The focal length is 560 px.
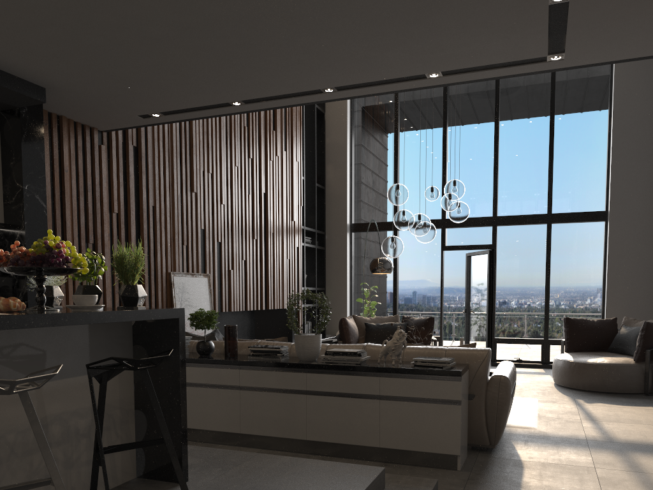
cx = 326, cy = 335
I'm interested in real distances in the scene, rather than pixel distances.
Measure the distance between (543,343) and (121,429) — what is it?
794 cm

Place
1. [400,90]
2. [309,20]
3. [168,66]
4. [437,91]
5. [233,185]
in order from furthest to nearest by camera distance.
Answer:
[437,91] → [233,185] → [400,90] → [168,66] → [309,20]

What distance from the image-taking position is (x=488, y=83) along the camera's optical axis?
30.8 feet

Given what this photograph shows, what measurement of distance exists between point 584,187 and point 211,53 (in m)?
7.46

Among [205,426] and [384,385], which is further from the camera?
[205,426]

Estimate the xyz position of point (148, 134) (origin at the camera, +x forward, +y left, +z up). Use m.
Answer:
(5.44, 1.73, 1.96)

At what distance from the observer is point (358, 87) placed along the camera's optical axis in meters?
3.87

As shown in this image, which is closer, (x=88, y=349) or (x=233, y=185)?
(x=88, y=349)

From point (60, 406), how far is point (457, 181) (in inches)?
185

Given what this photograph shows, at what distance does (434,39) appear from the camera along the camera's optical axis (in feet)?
10.3

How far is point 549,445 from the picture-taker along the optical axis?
452 cm

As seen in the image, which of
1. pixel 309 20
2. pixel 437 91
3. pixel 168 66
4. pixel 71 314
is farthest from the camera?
pixel 437 91

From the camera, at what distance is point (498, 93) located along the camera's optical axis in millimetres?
9234

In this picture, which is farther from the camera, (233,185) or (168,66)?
(233,185)

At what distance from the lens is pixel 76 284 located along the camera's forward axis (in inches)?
183

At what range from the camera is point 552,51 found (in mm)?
3310

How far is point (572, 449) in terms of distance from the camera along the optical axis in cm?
439

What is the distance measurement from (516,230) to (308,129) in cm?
398

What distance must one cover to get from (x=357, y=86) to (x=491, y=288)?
6.36 m

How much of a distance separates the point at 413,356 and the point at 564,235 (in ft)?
19.8

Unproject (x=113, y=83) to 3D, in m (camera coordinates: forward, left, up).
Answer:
(3.79, 1.45, 1.71)

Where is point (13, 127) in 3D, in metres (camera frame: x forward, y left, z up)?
(4.00, 2.25, 1.49)

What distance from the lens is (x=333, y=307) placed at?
34.1 ft
